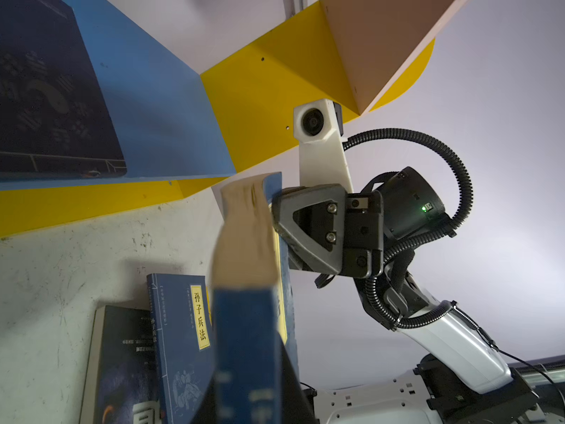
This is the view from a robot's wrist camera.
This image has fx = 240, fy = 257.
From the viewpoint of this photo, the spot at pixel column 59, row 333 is 9 in away.
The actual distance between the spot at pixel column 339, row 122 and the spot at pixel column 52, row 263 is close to 13 in.
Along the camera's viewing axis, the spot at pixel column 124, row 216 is 14 in out.
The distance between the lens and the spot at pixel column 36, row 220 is 9 in.
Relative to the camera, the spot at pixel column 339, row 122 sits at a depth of 9 in.
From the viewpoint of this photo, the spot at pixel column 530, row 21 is 23 in away.
